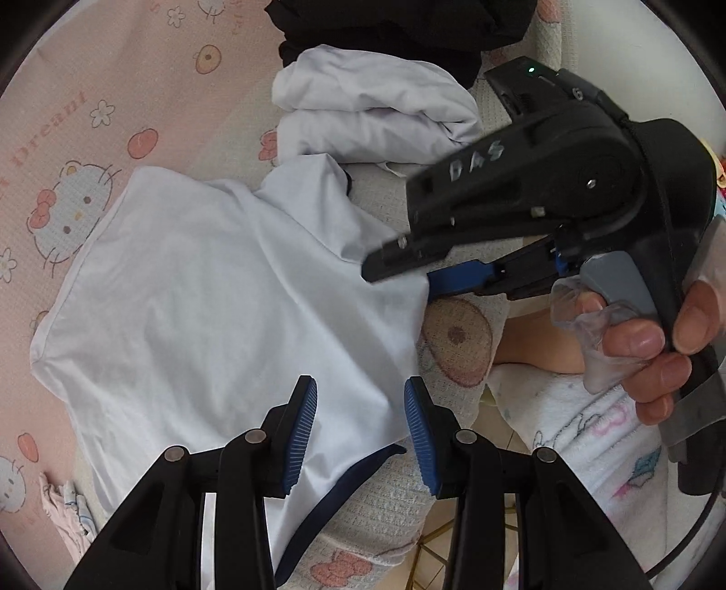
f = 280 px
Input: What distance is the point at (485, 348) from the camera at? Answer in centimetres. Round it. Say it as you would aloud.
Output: eighteen centimetres
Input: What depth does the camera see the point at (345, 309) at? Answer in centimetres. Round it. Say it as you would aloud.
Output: seventeen centimetres
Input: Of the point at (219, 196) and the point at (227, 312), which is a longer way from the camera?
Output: the point at (219, 196)
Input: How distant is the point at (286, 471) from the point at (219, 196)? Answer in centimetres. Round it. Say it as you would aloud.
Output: twenty-four centimetres
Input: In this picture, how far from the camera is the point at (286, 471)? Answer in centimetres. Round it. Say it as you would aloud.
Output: seven centimetres
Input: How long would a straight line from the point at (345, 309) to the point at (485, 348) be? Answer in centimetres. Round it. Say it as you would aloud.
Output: ten centimetres
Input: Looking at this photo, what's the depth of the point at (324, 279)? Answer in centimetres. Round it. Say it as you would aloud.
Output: seventeen centimetres
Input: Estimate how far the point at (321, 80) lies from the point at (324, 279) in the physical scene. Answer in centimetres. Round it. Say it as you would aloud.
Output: sixteen centimetres
